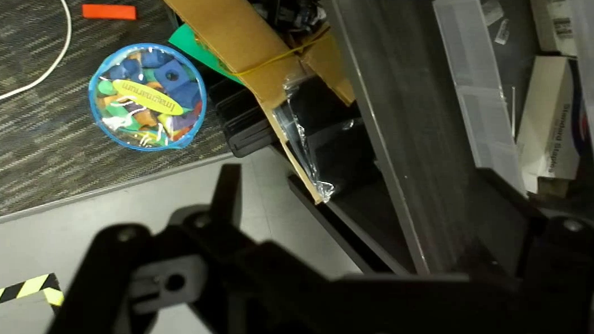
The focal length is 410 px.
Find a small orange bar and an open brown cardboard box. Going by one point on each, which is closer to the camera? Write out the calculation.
Small orange bar: pixel (109, 12), depth ≈ 134.5 cm
Open brown cardboard box: pixel (231, 23), depth ≈ 57.2 cm
Compare the depths: 57.2 < 134.5
Answer: open brown cardboard box
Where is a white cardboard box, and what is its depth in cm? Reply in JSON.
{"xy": [548, 124], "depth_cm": 36.7}
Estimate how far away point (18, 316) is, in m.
1.548
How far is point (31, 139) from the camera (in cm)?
141.9
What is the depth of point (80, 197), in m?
1.510
